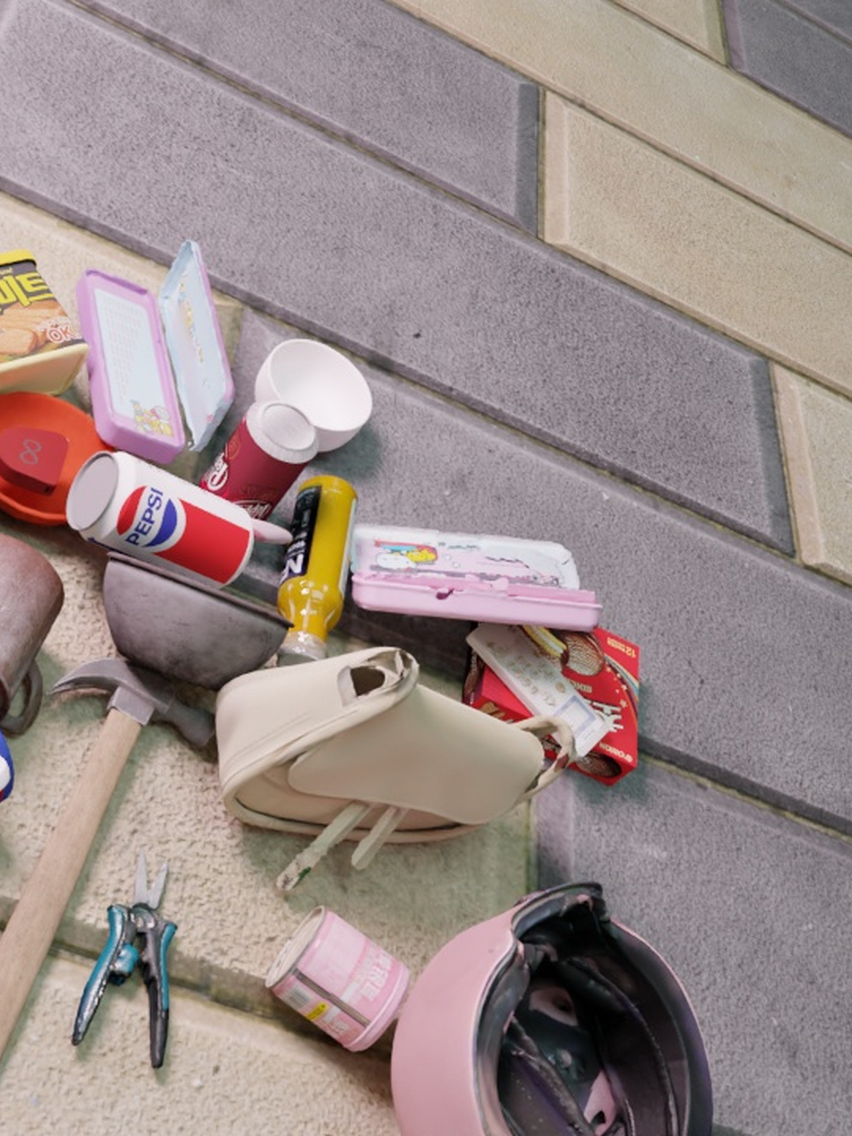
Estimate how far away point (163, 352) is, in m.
1.147
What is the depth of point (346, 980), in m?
0.938
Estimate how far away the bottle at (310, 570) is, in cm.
117.6
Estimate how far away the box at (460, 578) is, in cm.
121.1
